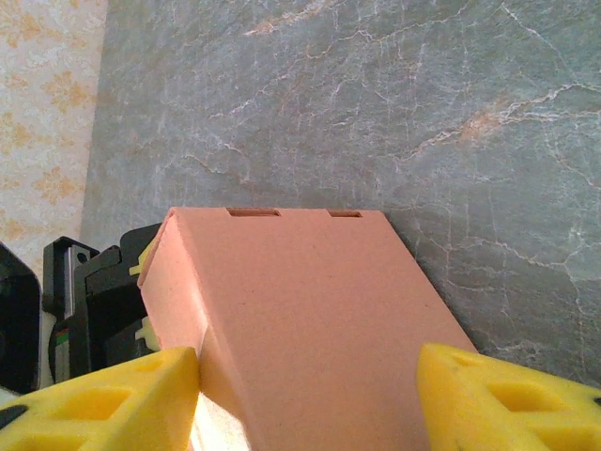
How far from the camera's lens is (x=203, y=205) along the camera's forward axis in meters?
0.297

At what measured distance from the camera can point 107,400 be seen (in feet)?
0.238

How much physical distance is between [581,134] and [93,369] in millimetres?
181

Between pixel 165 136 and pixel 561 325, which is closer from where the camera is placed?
pixel 561 325

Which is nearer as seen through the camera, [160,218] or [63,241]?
[63,241]

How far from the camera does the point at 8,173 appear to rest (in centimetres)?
51.0

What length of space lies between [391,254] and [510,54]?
87mm

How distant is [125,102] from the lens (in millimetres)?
433

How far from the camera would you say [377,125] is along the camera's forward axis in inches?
6.99

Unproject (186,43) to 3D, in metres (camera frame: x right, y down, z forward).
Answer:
(-0.105, -0.158, 0.323)

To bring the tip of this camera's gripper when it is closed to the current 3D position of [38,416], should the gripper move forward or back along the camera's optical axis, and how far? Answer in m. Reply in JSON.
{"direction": "back", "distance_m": 0.032}

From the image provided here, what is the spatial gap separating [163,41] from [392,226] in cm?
31.5

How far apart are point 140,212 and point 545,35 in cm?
37.8

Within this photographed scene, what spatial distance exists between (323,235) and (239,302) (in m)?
0.045

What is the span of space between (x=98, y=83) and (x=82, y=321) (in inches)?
19.41

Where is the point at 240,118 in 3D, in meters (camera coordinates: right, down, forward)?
(-0.045, -0.074, 0.260)

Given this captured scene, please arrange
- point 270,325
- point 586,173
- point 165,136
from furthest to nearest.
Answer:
point 165,136 → point 586,173 → point 270,325

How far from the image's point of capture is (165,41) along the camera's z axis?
0.354 meters

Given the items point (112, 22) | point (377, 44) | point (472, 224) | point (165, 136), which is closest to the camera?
point (472, 224)

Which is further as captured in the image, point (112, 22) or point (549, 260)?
point (112, 22)

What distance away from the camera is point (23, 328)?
0.129m

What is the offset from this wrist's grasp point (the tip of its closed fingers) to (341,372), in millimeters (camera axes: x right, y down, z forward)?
(9, 4, 3)

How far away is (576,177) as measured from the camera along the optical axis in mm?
121

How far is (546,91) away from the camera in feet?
0.419

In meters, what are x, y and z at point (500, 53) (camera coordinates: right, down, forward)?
(0.075, -0.064, 0.138)

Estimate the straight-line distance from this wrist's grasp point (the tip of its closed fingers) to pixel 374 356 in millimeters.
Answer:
23

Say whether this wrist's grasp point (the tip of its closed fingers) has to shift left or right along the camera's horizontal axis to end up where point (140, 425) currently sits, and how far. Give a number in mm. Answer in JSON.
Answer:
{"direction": "left", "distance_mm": 29}
